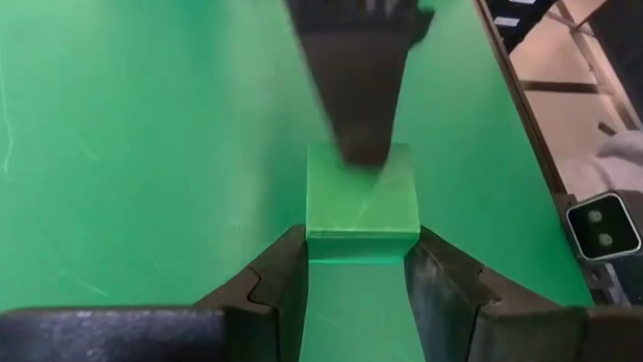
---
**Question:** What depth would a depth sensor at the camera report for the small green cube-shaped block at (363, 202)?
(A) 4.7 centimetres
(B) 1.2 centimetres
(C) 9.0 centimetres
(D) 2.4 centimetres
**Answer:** (C) 9.0 centimetres

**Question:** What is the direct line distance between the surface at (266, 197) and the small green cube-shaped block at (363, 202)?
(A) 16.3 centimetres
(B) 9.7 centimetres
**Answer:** (A) 16.3 centimetres

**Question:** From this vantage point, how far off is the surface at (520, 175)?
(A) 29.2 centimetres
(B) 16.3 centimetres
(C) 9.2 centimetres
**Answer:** (A) 29.2 centimetres

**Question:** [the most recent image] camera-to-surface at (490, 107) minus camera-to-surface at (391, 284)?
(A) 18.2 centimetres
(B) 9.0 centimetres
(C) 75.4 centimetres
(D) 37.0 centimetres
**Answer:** (B) 9.0 centimetres

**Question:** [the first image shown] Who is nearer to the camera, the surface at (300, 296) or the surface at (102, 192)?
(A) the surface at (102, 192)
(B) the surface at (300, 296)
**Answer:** (B) the surface at (300, 296)

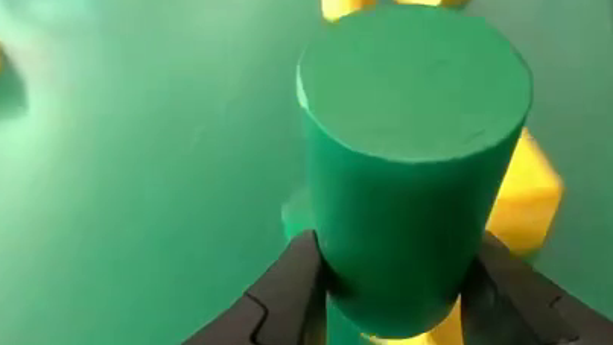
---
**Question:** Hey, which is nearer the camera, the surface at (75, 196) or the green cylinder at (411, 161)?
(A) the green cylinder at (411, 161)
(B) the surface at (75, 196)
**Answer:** (A) the green cylinder at (411, 161)

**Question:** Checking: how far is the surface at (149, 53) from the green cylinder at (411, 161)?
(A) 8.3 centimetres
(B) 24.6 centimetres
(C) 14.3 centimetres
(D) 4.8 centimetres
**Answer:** (B) 24.6 centimetres

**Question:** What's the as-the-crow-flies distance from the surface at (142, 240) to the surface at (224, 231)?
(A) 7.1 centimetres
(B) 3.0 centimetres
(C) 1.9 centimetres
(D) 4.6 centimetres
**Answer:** (B) 3.0 centimetres

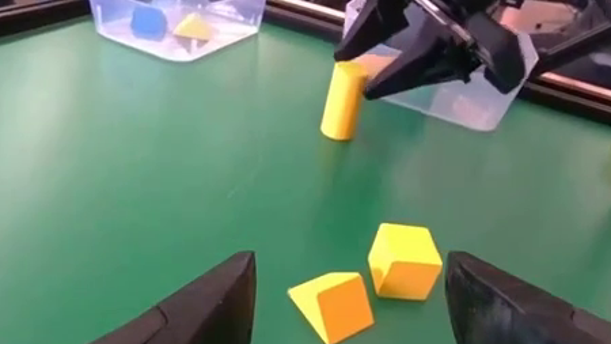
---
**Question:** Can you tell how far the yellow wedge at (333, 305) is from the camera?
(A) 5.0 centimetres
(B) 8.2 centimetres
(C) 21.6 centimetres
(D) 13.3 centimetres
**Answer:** (C) 21.6 centimetres

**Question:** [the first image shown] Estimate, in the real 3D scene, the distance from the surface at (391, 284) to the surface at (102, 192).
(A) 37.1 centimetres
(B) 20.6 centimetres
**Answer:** (B) 20.6 centimetres

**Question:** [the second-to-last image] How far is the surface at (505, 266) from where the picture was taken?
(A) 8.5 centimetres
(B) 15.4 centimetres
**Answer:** (A) 8.5 centimetres

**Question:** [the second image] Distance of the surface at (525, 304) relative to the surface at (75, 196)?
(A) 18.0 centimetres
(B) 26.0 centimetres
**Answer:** (A) 18.0 centimetres

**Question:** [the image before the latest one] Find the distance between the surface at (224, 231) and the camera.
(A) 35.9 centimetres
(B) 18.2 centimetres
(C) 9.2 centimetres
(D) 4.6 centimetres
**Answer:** (B) 18.2 centimetres

